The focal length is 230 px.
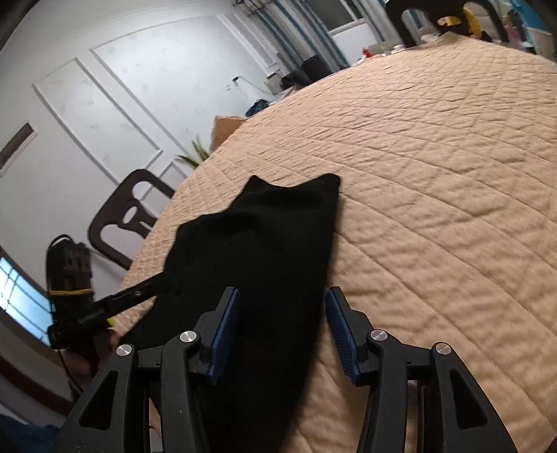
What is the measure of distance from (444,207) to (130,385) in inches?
7.02

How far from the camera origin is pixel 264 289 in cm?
13.9

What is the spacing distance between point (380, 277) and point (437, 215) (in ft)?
0.177

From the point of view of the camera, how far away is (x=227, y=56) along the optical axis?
235.9cm

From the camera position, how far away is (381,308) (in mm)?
103

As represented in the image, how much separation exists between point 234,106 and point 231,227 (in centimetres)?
258.1

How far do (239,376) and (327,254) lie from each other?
0.304 feet

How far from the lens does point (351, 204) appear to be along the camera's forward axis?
6.60 inches

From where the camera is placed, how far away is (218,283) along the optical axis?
6.58 inches

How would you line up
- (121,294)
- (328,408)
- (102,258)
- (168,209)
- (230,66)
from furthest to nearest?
1. (230,66)
2. (102,258)
3. (168,209)
4. (121,294)
5. (328,408)

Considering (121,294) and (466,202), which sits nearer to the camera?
(466,202)

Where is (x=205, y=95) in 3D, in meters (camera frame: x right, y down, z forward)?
(-0.769, -1.386, 2.007)

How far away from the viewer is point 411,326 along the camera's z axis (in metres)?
0.087

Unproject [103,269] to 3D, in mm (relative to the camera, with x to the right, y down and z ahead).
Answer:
(-1112, 260, 1097)

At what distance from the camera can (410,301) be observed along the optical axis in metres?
0.095

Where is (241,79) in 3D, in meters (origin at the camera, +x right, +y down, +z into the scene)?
(-0.487, -1.925, 2.475)

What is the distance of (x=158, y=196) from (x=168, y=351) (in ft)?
5.604

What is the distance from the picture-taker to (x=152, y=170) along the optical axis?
1.508 meters

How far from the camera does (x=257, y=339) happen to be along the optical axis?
0.387 feet

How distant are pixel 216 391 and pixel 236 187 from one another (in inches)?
11.21

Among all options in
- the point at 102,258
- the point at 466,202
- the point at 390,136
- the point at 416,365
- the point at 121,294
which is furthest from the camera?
the point at 102,258

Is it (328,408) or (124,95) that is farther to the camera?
(124,95)

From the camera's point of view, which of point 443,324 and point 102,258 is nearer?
point 443,324
